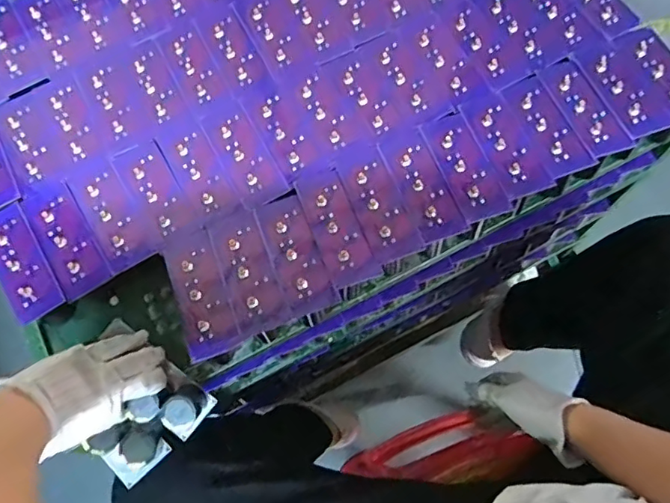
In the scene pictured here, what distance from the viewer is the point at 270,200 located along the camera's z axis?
59.9 cm

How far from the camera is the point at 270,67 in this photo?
0.665m

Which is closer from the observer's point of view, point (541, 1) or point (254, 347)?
point (254, 347)

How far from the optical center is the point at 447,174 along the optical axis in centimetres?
59.9

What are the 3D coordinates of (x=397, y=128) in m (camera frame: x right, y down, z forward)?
(0.072, -0.143, 0.629)

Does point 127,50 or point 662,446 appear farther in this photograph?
point 127,50

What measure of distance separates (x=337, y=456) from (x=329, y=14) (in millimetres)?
836

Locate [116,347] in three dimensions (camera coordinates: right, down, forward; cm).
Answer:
(-19.9, 8.7, 48.1)

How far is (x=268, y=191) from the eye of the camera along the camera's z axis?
1.976 ft

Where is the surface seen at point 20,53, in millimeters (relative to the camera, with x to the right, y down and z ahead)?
(-394, -248, 672)

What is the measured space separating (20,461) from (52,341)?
1.007ft

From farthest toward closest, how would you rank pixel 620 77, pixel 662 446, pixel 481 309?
pixel 481 309, pixel 620 77, pixel 662 446

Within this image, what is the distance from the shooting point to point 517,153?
0.603 metres

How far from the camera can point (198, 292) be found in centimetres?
55.9

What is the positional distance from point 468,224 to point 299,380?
1.596 feet

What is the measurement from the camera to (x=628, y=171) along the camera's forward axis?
735 mm

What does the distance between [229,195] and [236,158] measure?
4.7 centimetres

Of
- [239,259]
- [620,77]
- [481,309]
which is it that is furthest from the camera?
[481,309]

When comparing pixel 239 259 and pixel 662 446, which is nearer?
pixel 662 446

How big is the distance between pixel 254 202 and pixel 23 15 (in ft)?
1.325

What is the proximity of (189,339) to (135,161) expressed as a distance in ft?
0.750

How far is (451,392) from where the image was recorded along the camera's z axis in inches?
46.39

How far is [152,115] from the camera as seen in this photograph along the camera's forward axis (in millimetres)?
643
